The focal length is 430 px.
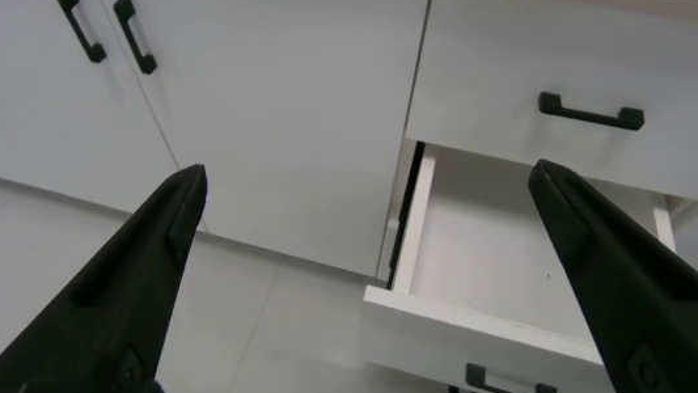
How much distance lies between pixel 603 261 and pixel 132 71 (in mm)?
626

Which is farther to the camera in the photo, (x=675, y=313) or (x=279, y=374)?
(x=279, y=374)

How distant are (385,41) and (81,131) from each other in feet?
1.944

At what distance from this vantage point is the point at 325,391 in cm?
85.7

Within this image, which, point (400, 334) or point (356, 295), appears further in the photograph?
point (356, 295)

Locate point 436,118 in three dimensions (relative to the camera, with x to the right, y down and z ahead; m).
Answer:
(0.102, -0.091, 0.503)

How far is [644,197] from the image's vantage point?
56.7cm

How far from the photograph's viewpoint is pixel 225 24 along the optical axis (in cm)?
47.5

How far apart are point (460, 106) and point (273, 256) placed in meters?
0.679

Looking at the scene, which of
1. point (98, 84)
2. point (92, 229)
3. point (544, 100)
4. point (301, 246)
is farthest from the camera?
point (92, 229)

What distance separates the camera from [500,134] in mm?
496

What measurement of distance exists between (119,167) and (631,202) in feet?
2.819

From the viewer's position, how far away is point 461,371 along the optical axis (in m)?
0.510

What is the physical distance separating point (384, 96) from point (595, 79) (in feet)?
0.699

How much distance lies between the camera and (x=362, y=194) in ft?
2.161

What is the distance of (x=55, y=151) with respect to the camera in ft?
2.688

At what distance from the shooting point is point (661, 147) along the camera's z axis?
45.7cm

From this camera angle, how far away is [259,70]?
51.6 centimetres

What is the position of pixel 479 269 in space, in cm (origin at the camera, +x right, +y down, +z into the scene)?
(19.5, 10.9, 63.9)

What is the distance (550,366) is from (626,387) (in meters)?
0.387

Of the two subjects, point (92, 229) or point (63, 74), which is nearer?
point (63, 74)

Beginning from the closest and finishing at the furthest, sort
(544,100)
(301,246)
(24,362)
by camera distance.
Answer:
(24,362) → (544,100) → (301,246)

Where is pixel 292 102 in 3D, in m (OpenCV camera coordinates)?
(-0.072, -0.120, 0.545)
